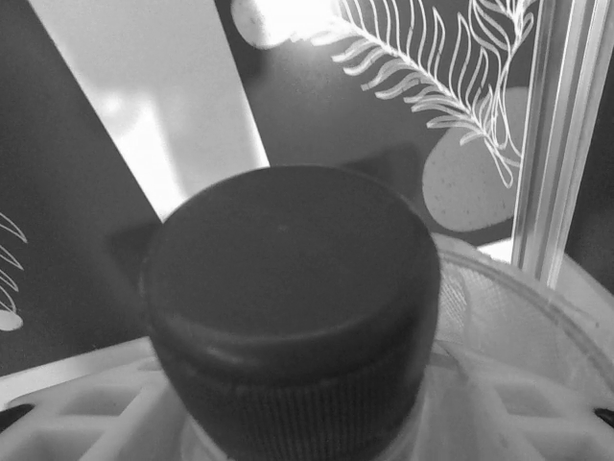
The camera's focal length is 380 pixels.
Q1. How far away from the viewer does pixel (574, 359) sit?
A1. About 189 millimeters

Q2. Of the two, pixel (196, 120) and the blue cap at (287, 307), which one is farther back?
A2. Pixel (196, 120)

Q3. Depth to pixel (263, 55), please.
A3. About 299 millimeters

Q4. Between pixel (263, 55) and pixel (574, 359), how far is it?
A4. About 288 millimeters

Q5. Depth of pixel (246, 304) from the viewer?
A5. About 54 millimeters

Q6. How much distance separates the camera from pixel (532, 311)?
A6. About 214 millimeters

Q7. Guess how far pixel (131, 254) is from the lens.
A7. About 400 millimeters

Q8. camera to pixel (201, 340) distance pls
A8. About 52 millimeters

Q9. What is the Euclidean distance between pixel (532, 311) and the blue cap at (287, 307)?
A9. About 211 millimeters

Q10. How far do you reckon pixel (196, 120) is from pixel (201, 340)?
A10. About 304 millimeters

